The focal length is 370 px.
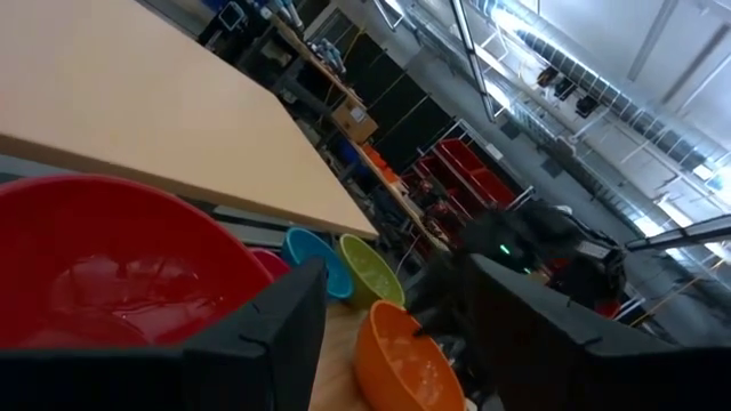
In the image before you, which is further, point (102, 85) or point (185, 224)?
point (102, 85)

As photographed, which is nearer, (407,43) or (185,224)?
(185,224)

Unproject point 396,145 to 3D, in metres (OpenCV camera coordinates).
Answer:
(0.405, -0.900, 5.253)

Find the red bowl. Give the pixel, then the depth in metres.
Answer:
(103,274), 0.304 metres

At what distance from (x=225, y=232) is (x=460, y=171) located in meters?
4.64

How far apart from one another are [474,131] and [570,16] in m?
1.80

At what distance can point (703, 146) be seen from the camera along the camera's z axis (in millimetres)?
3422

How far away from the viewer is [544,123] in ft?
16.02

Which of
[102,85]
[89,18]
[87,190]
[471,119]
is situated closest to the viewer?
[87,190]

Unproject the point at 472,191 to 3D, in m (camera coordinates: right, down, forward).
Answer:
(1.317, -0.226, 4.685)

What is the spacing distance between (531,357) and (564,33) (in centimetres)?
499.0

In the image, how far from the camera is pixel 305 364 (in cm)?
8.2

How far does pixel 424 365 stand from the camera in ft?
2.16

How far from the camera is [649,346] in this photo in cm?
5.7

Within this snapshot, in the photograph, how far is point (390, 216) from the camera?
373.3cm

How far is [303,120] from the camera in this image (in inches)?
147.09

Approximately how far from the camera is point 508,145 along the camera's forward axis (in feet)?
17.05

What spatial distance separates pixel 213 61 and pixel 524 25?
4.16 meters
